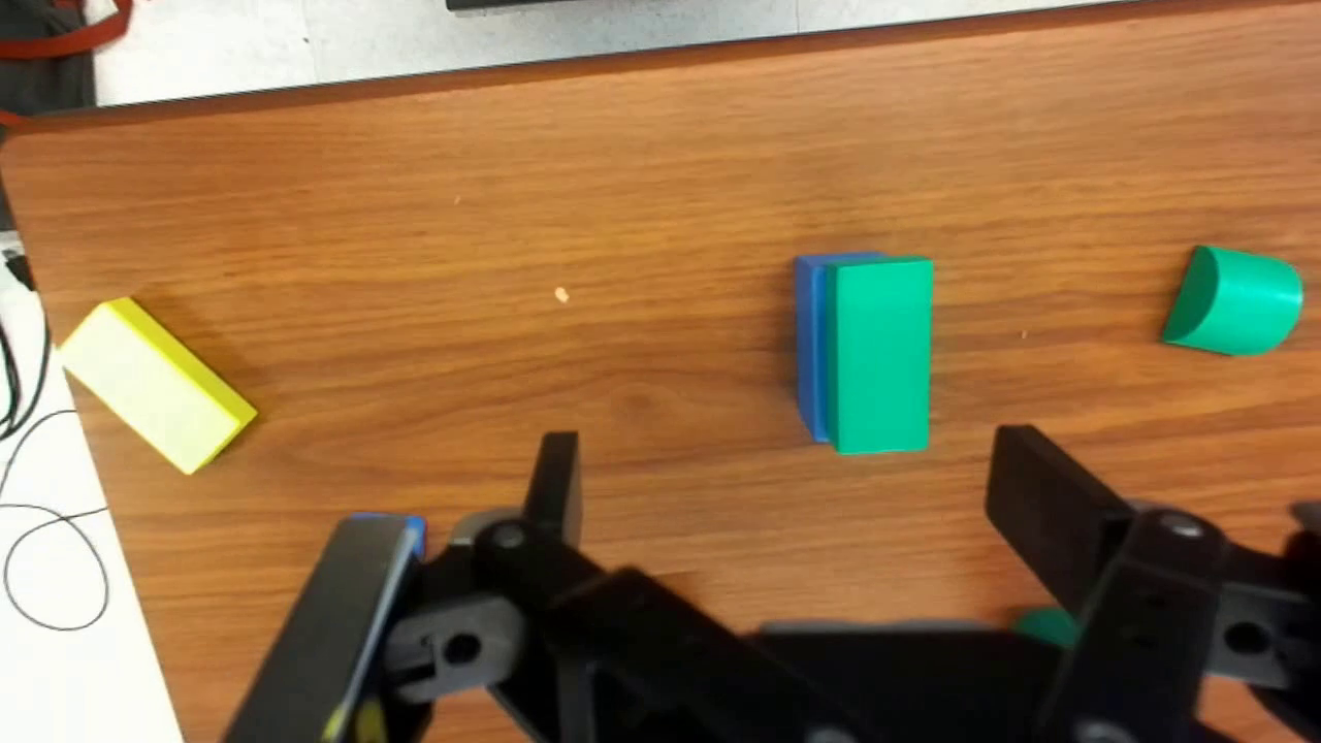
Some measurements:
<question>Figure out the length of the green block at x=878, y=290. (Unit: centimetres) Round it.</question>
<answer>6 centimetres.</answer>
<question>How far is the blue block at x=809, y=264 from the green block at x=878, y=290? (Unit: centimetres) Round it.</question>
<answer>3 centimetres.</answer>
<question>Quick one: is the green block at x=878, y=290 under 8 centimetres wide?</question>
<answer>Yes.</answer>
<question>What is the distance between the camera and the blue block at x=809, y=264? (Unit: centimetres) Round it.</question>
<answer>25 centimetres.</answer>
